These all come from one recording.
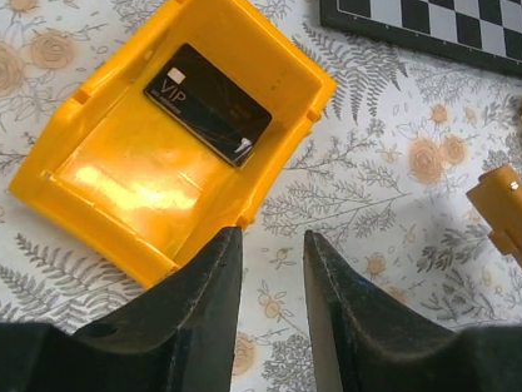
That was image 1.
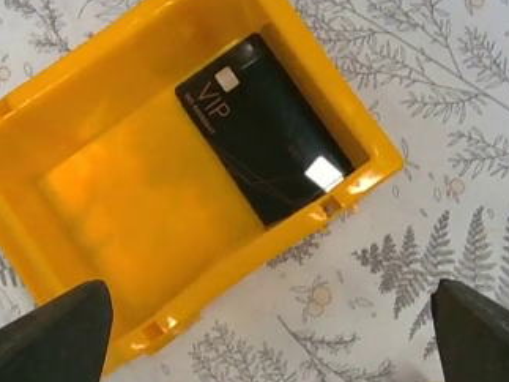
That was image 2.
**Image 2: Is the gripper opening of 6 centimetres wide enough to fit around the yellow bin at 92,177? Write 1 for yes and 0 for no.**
0

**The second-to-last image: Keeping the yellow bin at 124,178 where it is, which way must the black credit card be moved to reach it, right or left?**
Left

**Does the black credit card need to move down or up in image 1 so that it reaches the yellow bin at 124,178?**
Down

